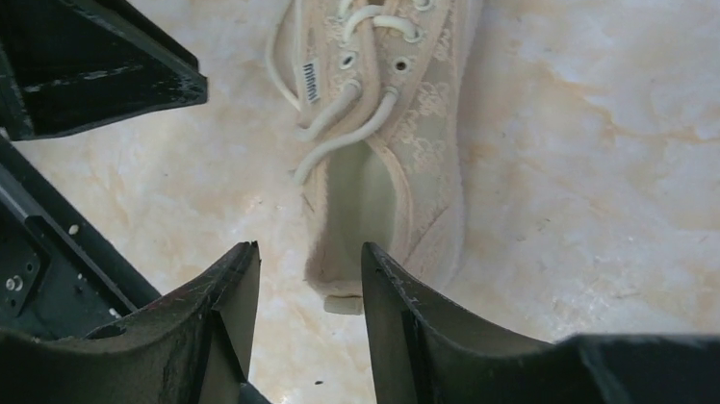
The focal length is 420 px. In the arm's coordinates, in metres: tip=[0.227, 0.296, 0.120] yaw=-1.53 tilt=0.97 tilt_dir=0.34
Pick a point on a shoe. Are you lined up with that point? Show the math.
Shoe: pixel (370, 40)
Where the gripper would land if lowered vertically: (335, 243)
Gap right in the image: about 0.014 m
Gap up in the image: about 0.088 m
Image right, in the arm's axes = (cos(yaw), sin(yaw)) = (cos(-1.53), sin(-1.53)) = (0.041, -0.999)
Image up, in the arm's axes = (-sin(yaw), cos(yaw)) = (0.999, 0.041)
Move = gap right * image right + gap up * image up = 0.014 * (0.041, -0.999) + 0.088 * (0.999, 0.041) = (0.088, -0.010) m
New position = tip + move = (0.227, 0.296) + (0.088, -0.010) = (0.315, 0.286) m
Distance to move = sqrt(0.088^2 + (-0.010)^2) = 0.089 m
Lined up (within 0.02 m)? 0.089 >= 0.02, so no
